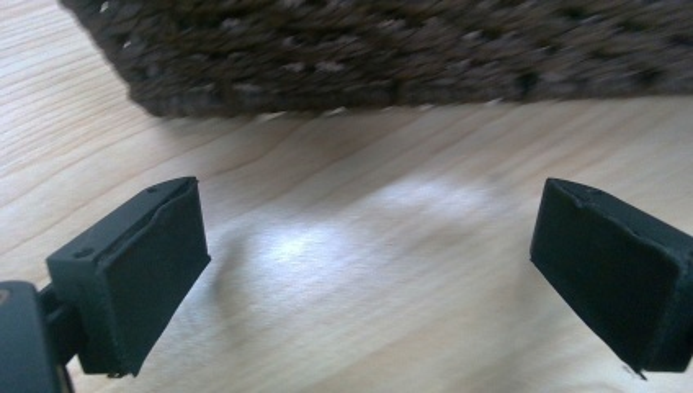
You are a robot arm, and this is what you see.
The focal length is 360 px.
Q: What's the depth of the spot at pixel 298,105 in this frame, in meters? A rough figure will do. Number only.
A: 0.12
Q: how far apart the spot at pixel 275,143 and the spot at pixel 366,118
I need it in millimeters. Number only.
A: 34
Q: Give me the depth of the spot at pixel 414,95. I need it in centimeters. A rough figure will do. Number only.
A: 12
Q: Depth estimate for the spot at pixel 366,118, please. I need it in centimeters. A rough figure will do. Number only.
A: 13
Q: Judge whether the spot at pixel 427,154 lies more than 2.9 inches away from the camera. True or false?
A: True
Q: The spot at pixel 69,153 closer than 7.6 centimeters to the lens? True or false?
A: False
